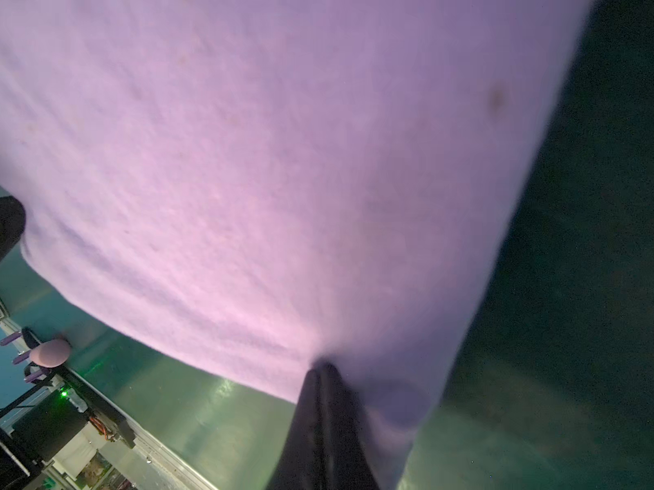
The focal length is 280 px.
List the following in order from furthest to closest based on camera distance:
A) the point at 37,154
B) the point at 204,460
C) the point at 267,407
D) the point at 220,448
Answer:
1. the point at 204,460
2. the point at 220,448
3. the point at 267,407
4. the point at 37,154

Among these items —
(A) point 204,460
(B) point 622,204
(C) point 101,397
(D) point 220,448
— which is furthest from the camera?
(C) point 101,397

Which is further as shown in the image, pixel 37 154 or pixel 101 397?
pixel 101 397

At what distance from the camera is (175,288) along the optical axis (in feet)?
0.31

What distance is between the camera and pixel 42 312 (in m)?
0.28

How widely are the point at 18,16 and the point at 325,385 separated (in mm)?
119

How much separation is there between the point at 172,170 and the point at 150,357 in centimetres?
16.2

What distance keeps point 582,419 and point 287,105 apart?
90mm

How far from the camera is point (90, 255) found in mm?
112

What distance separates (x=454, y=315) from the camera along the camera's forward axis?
0.07 m

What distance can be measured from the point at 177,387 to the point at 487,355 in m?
0.19

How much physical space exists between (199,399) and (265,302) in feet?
0.43

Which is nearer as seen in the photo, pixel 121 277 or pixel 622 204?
pixel 622 204

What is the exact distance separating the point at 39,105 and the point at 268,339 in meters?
0.10

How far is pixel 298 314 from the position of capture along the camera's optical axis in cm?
8.6

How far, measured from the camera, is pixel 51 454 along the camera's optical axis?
0.33m

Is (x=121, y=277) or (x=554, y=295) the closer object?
(x=554, y=295)

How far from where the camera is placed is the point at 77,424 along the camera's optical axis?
35.1cm

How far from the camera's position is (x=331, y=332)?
0.08 m

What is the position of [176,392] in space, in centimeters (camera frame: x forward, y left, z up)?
(18.9, 10.3, -9.4)

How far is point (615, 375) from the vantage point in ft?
0.19

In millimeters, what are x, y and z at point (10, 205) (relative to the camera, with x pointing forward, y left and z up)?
(118, 145, 17)

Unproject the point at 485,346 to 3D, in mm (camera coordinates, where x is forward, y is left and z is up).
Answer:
(68, -37, -22)
